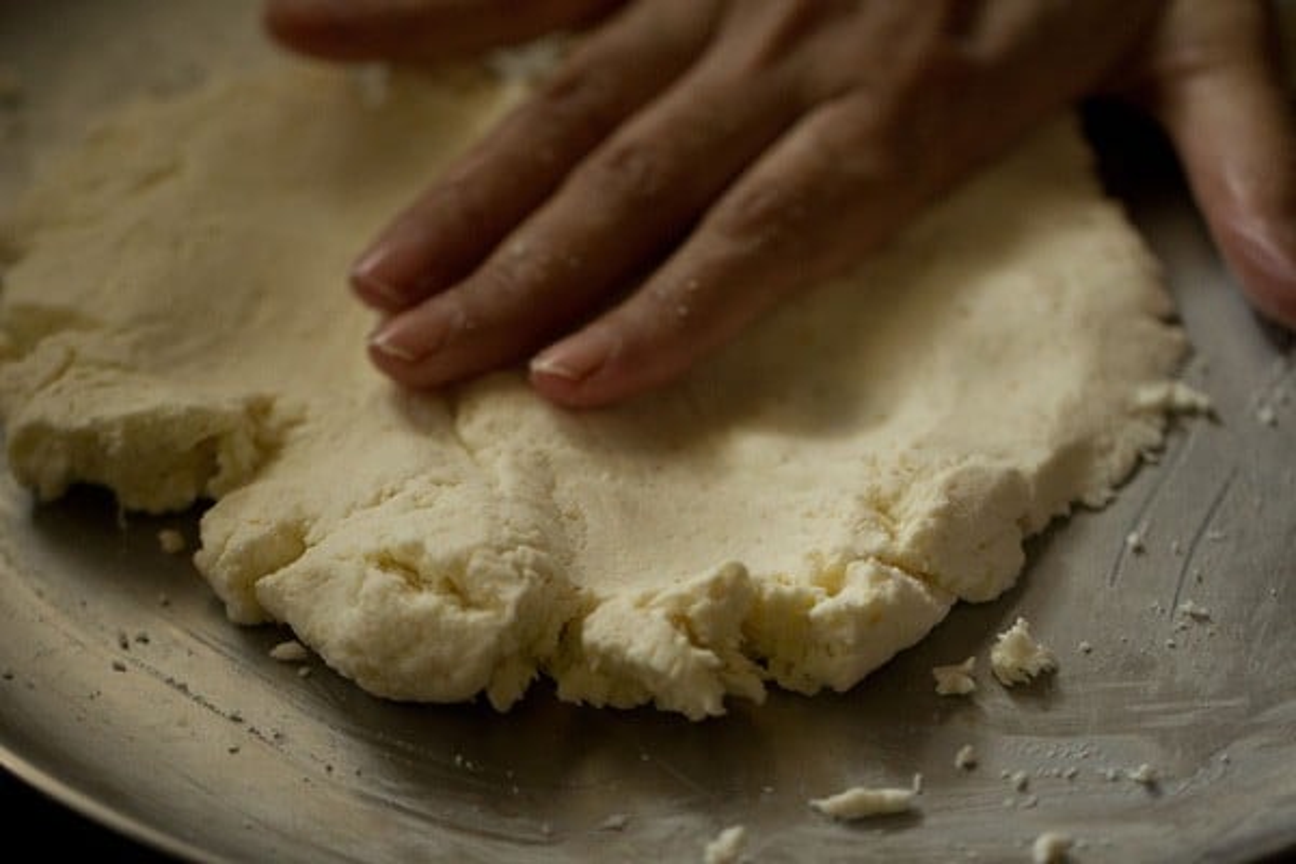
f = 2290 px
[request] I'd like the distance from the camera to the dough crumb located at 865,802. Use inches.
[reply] Somewhere near 15.4 inches.
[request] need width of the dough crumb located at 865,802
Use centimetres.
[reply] I'd say 0.5 centimetres.
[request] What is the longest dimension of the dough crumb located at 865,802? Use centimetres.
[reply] Maybe 1.7 centimetres.
